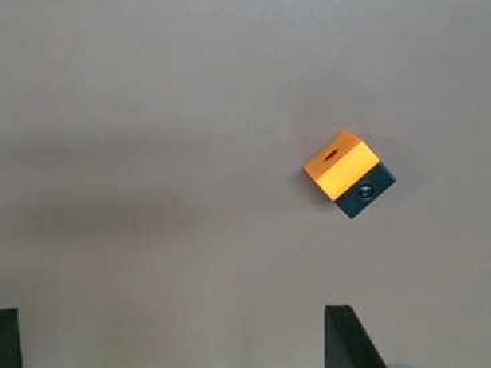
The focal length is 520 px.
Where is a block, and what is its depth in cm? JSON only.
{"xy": [347, 170], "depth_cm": 59.2}
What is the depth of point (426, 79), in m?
0.651
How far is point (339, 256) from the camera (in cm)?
68.8
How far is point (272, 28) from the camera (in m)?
0.638
